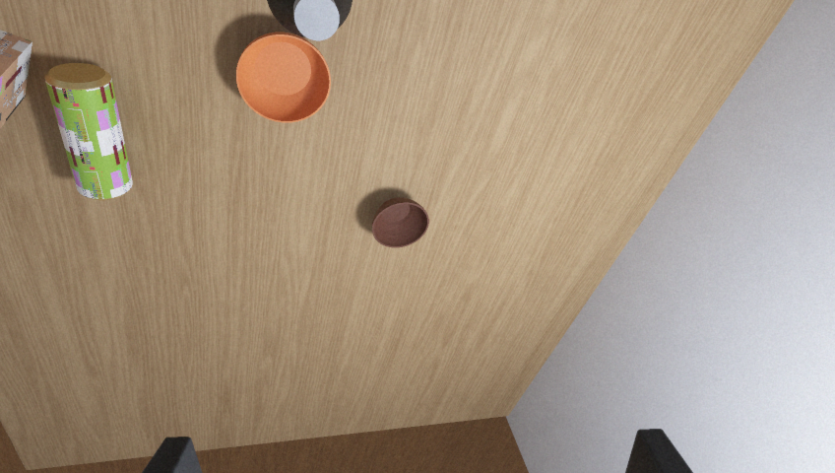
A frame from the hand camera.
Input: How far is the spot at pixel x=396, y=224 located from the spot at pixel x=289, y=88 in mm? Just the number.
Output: 249
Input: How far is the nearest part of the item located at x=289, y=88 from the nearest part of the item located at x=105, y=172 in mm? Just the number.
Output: 116
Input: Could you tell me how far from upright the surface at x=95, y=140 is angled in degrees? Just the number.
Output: 71
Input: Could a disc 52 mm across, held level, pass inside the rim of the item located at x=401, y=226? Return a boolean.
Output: true
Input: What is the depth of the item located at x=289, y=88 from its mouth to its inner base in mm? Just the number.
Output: 31
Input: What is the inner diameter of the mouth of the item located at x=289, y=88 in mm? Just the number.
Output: 91
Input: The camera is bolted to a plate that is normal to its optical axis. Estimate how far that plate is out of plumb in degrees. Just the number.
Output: 46
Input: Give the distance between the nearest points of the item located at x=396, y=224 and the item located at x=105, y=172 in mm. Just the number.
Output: 286
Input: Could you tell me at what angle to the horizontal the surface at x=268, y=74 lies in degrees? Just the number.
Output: 0
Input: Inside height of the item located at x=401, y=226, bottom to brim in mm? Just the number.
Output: 35
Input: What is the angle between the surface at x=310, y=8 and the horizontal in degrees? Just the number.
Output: 0
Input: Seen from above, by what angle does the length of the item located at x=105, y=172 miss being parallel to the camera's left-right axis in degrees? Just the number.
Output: 78
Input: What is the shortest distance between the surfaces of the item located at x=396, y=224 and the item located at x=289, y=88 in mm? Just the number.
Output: 161
